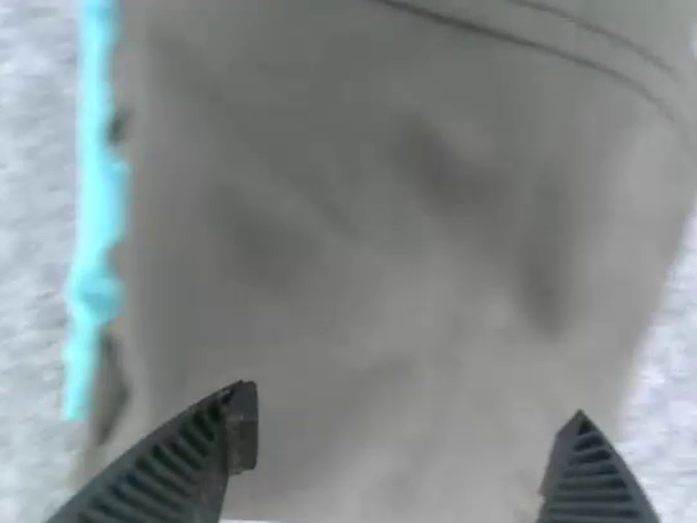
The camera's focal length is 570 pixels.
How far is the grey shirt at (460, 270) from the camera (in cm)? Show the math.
Actual size ≈ 17.3 cm
Edge pixels: (122, 241), (662, 288)
Size in the image = √((662 - 122)² + (288 - 241)²) = 542 px
Distance from the camera = focal length × actual size / size in the image = 570 × 17.3 / 542 = 18.2 cm
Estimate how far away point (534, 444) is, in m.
0.207
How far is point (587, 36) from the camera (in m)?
0.168
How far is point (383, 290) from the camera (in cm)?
18.8
